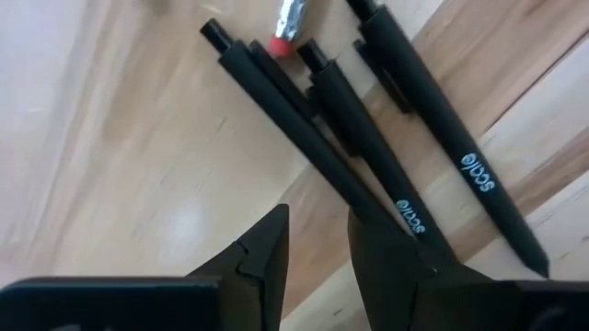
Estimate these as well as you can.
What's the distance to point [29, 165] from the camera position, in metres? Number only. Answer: 0.123
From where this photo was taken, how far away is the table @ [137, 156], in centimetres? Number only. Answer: 11.9
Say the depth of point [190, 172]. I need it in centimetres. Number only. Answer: 12.2
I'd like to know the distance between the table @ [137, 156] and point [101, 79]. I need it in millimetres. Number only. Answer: 31
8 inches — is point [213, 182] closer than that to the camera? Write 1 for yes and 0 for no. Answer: 1
